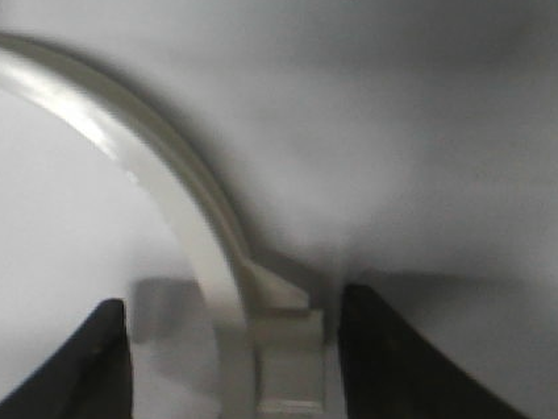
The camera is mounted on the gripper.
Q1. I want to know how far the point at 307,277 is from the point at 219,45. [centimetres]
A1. 4.8 cm.

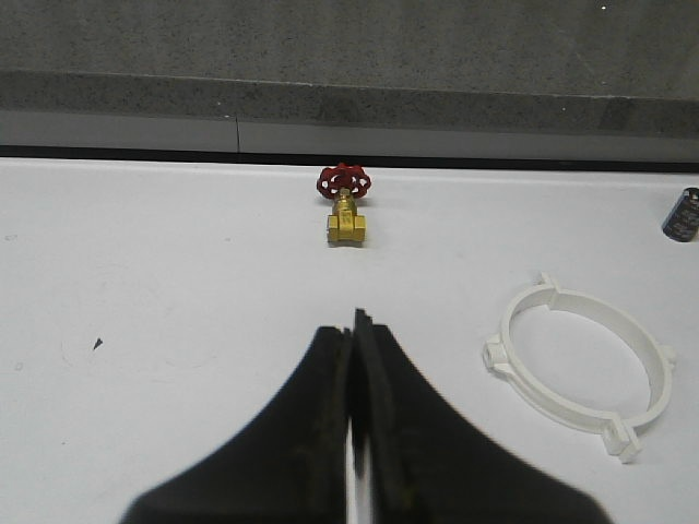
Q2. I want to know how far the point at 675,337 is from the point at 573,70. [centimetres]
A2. 29.1 cm.

